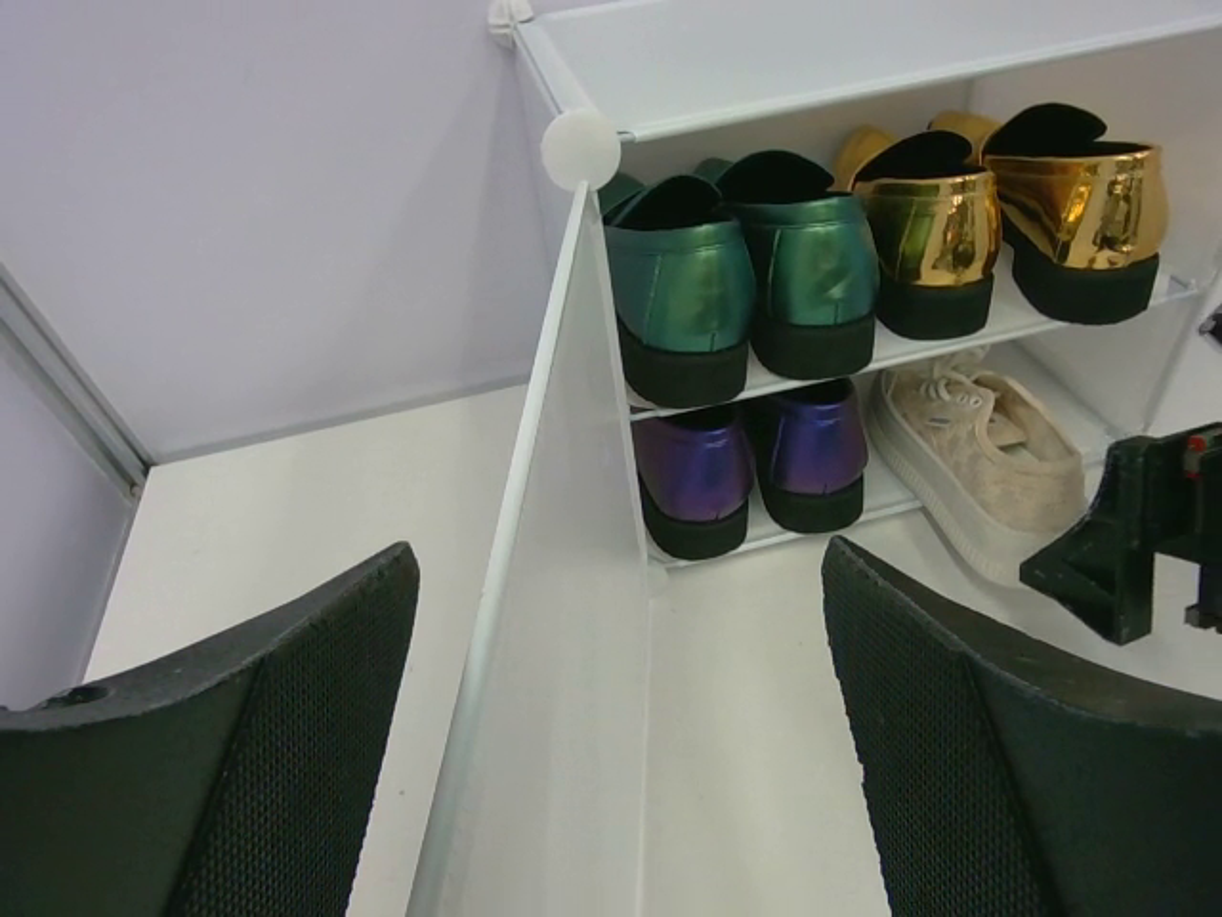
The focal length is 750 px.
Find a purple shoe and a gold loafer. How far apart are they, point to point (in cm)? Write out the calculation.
Purple shoe: pixel (808, 434), depth ~ 51.2 cm
Gold loafer: pixel (1083, 199), depth ~ 44.3 cm
Gap in the image plane ~ 20.3 cm
Depth gap = 51.2 - 44.3 = 6.9 cm
Distance = sqrt(gap in the image plane**2 + depth gap**2) = sqrt(20.3**2 + 6.9**2) = 21.4 cm
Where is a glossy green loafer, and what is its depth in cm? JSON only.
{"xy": [676, 249], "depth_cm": 40.6}
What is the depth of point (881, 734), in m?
0.115
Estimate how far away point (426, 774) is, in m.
0.475
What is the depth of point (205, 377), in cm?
69.0
